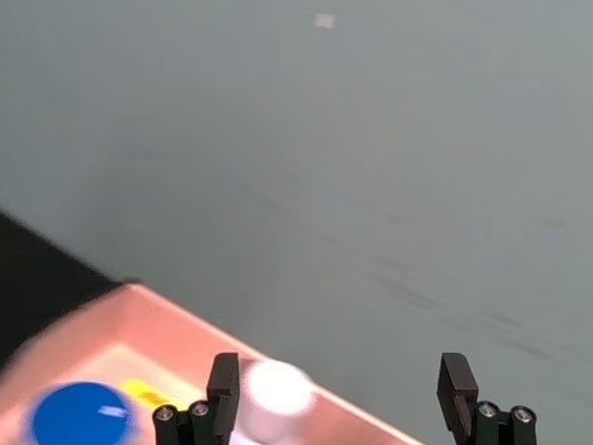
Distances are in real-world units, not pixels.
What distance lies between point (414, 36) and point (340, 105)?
0.088 m

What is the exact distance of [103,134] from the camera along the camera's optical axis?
573 mm

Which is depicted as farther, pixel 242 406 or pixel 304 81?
pixel 304 81

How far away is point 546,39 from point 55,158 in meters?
0.546

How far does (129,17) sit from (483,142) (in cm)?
38.0

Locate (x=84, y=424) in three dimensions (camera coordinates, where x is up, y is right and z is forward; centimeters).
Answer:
(-10.1, -10.6, 25.4)

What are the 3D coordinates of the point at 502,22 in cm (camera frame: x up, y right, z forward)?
(16.0, 16.4, 38.5)

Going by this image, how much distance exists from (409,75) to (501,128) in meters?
0.090

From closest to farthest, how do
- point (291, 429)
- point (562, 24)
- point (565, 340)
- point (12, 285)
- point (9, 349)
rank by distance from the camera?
1. point (291, 429)
2. point (562, 24)
3. point (565, 340)
4. point (9, 349)
5. point (12, 285)

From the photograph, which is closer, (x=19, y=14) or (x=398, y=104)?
(x=398, y=104)

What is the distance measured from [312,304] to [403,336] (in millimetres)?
97

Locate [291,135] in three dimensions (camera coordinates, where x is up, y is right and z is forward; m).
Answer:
(0.084, -0.004, 0.482)

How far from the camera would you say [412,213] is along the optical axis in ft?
1.484

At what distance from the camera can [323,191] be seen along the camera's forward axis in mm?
482

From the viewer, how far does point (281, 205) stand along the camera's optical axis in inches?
19.84

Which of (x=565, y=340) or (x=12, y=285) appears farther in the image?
(x=12, y=285)

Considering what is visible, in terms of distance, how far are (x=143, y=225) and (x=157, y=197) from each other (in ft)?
0.136

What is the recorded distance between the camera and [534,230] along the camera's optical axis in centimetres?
41.3

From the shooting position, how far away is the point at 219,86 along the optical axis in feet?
1.638

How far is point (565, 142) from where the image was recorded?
38.7 cm

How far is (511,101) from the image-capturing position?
0.396 meters

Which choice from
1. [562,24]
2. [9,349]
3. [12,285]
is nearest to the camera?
[562,24]

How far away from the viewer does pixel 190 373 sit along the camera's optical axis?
1.246 feet
